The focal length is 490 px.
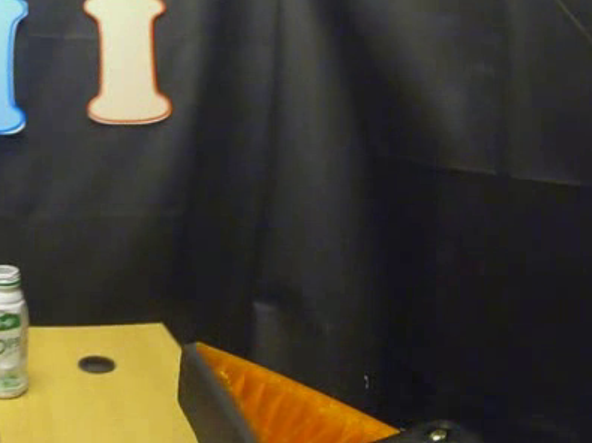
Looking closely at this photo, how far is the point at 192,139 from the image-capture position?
0.957 metres

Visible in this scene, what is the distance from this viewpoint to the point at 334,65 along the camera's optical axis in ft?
3.097

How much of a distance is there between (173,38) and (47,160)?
391mm

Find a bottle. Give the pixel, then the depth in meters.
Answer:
(3,334), 0.455 meters

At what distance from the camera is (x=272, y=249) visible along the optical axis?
1.025 meters

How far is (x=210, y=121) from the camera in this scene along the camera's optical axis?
97.7 cm

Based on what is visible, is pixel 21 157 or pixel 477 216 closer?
pixel 477 216

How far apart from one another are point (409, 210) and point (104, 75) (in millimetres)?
626

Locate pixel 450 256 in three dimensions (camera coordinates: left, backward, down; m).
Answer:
(-0.240, -0.719, 0.064)

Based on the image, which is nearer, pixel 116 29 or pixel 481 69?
pixel 481 69

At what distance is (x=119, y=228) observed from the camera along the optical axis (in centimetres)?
90.0

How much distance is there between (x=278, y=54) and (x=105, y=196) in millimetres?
511

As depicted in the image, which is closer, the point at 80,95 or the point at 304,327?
the point at 80,95

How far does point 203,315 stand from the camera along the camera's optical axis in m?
1.030

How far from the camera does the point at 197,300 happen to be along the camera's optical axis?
3.347ft

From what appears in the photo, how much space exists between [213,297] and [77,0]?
755mm

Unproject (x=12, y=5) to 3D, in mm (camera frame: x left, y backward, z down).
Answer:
(494, -715, -470)

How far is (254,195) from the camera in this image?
1030mm
